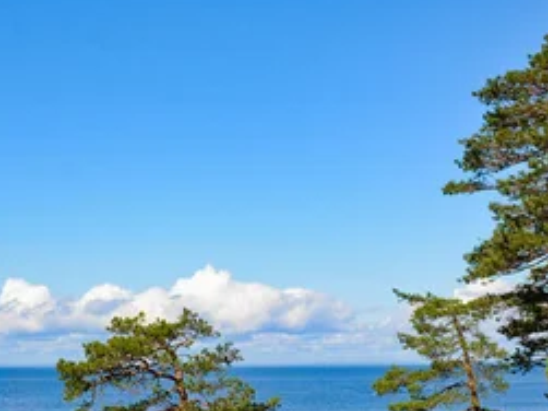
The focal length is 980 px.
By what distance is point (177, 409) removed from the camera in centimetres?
2728

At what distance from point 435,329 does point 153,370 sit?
8.27 metres

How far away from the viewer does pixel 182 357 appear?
90.2 ft

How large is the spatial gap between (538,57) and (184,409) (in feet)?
43.4

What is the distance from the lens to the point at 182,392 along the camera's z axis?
2753 centimetres

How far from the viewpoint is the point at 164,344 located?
27.4 meters

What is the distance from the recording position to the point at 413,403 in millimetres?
29056

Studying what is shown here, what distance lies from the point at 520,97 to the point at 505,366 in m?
7.48

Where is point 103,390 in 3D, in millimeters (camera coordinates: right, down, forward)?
(-4895, 5317, 27665)

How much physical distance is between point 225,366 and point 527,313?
8.47 m

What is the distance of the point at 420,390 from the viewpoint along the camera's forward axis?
1165 inches

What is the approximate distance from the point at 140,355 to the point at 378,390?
760 cm

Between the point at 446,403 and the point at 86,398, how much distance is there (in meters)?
10.6

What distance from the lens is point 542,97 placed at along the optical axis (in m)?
27.6

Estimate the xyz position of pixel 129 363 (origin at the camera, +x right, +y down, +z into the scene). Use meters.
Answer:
(-4.07, 4.48, 27.30)

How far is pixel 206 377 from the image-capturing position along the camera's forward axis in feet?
91.9

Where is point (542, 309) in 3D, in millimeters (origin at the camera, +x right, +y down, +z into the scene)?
(7119, 2812, 27169)

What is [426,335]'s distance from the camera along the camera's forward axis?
2908 centimetres
